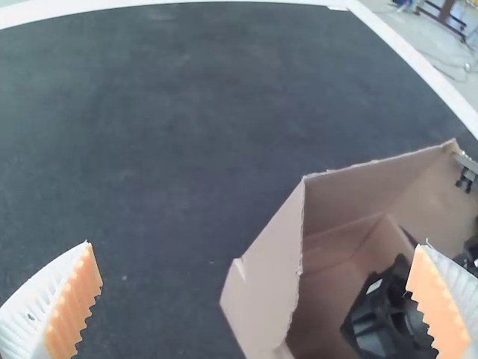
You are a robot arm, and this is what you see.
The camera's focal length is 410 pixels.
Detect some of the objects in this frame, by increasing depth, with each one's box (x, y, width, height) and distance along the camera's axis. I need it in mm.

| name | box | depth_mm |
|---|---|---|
| cardboard box | [220, 141, 258, 218] | 241 |
| black plastic part | [455, 167, 22, 27] | 312 |

